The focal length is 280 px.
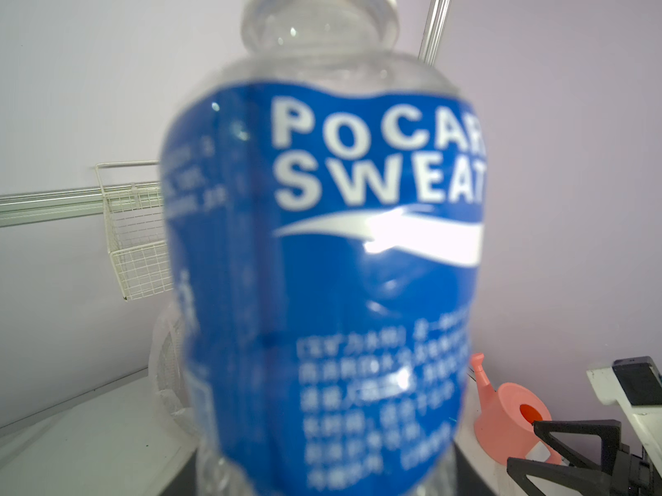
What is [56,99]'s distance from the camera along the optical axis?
1.188 feet

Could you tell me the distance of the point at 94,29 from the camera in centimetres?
35.3

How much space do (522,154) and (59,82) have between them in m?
0.794

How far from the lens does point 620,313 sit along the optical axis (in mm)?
527

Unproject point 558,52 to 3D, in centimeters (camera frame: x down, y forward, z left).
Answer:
(-33.7, 51.0, -42.0)

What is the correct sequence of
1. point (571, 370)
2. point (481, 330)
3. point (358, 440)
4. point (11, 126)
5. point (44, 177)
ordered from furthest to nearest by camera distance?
point (481, 330), point (571, 370), point (44, 177), point (11, 126), point (358, 440)

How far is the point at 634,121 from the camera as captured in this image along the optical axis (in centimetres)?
45.9

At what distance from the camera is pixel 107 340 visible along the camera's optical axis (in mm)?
560

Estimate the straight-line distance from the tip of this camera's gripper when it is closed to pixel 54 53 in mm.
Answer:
507

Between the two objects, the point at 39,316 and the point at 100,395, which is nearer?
the point at 39,316

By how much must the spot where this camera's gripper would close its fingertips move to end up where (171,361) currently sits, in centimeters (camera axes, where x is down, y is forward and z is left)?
(8.8, 26.8, 20.5)

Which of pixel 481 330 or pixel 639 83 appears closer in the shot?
pixel 639 83

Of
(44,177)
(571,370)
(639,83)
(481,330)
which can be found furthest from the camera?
(481,330)

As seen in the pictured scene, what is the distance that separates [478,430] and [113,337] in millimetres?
781

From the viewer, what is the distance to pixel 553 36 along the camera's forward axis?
512mm

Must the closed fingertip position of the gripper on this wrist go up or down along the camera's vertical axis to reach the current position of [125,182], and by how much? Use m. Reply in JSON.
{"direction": "up", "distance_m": 0.149}

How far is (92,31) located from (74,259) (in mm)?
322

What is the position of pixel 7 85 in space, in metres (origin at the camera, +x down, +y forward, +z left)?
(-0.185, 0.334, 0.393)

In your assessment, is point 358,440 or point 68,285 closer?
point 358,440

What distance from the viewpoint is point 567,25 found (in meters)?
0.494

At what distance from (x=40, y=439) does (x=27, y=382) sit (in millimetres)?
96

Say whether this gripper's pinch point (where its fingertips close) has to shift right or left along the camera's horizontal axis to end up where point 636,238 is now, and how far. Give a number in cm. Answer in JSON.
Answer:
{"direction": "right", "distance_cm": 53.3}

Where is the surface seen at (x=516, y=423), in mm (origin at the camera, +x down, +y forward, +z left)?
(300, 519, -341)

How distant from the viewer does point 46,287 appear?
457 mm

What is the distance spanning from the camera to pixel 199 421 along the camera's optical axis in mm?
63

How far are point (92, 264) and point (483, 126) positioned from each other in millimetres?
829

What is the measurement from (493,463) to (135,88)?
0.889m
